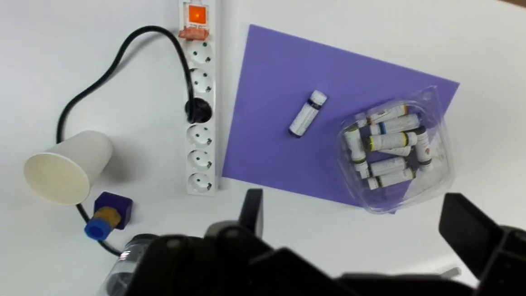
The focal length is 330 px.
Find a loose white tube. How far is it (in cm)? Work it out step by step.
Pixel: (308, 114)
Endpoints: (293, 135), (321, 92)
Size in the image = √((321 - 293)² + (135 - 92)²) = 51 px
Physical size ≈ 7.8 cm
Depth = focal length × physical size / size in the image = 330 × 7.8 / 51 = 50.5 cm
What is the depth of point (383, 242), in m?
0.671
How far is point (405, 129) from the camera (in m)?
0.521
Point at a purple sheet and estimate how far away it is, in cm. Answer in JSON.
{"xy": [281, 144], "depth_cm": 56.0}
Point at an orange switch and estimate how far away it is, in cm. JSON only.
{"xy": [197, 14], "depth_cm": 42.6}
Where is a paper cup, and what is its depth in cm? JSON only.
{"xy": [90, 149], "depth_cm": 49.7}
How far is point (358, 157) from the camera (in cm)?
54.0
